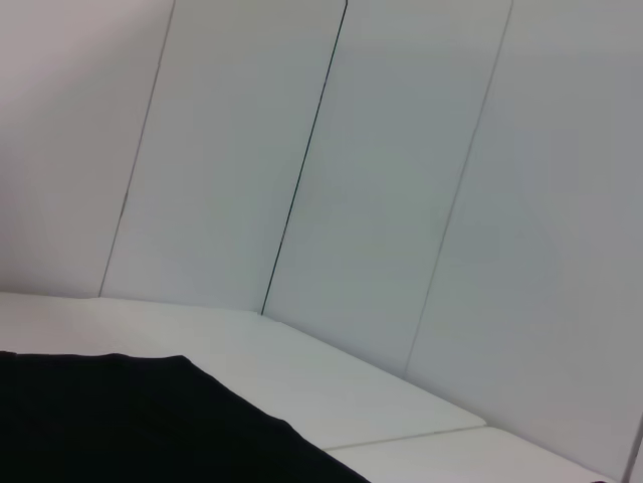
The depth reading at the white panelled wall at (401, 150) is 45.9 inches.
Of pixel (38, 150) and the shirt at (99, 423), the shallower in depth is the shirt at (99, 423).
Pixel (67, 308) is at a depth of 37.2 inches.
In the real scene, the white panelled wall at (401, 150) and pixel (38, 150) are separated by 24.7 inches, point to point.
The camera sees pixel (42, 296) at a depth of 38.3 inches.
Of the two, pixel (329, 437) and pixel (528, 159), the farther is pixel (528, 159).
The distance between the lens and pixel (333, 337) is 47.5 inches.
